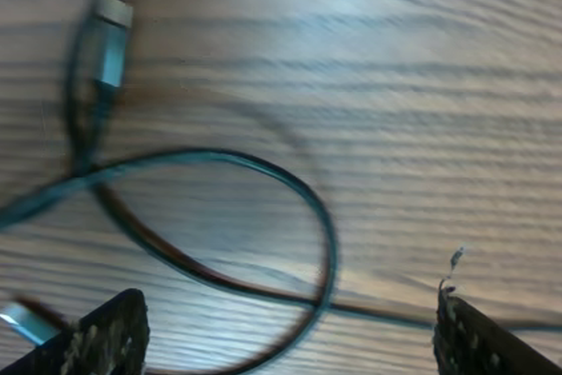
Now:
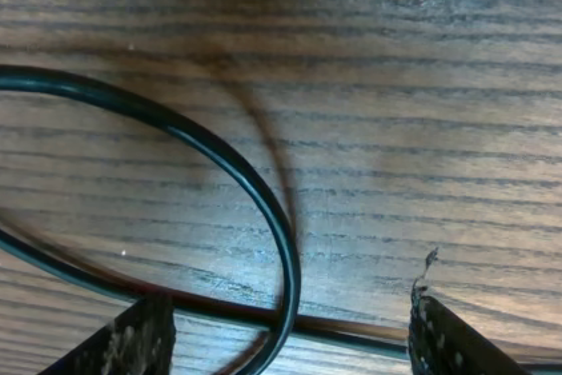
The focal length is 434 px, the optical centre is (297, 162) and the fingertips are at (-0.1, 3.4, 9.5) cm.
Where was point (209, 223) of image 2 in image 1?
[283, 238]
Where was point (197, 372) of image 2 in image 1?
[259, 345]
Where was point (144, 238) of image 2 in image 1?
[239, 249]
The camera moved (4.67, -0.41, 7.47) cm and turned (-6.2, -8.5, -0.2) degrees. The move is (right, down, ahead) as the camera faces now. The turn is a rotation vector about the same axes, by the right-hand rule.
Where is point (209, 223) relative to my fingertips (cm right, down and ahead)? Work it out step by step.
Match in image 1: (283, 238)
Lens distortion: small
With the camera's turn undone = (283, 238) rotated by (6.2, 8.5, 0.2) degrees = (347, 191)
Shift in x = 347 - 209 = 138 px
Pixels from centre = 347 - 297 = 50 px
Depth = (focal length * move right - pixels from centre * move ahead) / shift = (434 * 4.67 - 50 * 7.47) / 138 = (2026.78 - 373.5) / 138 = 1653.28 / 138 = 12.0 cm
Right of the camera = (x - centre x) * depth / focal length = (209 - 297) * 12.0 / 434 = -2.4 cm
Down from the camera = (y - centre y) * depth / focal length = (223 - 162) * 12.0 / 434 = 1.7 cm
Offset = (right, down, depth) - fingertips = (-2.4, 1.7, 12.0) - (-0.1, 3.4, 9.5) = (-2.3, -1.7, 2.5) cm
Between the fingers? no
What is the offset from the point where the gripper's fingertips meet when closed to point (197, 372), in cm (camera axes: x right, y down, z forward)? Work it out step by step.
Match in image 1: (259, 345)
Lens distortion: small
With the camera's turn undone = (259, 345) rotated by (6.2, 8.5, 0.2) degrees = (323, 292)
Shift in x = 323 - 197 = 126 px
Pixels from centre = 323 - 297 = 26 px
Depth = (focal length * move right - pixels from centre * move ahead) / shift = (434 * 4.67 - 26 * 7.47) / 126 = (2026.78 - 194.22) / 126 = 1832.56 / 126 = 14.5 cm
Right of the camera = (x - centre x) * depth / focal length = (197 - 297) * 14.5 / 434 = -3.3 cm
Down from the camera = (y - centre y) * depth / focal length = (372 - 162) * 14.5 / 434 = 7.0 cm
Offset = (right, down, depth) - fingertips = (-3.3, 7.0, 14.5) - (-0.1, 3.4, 9.5) = (-3.2, 3.6, 5.0) cm
Between the fingers? no
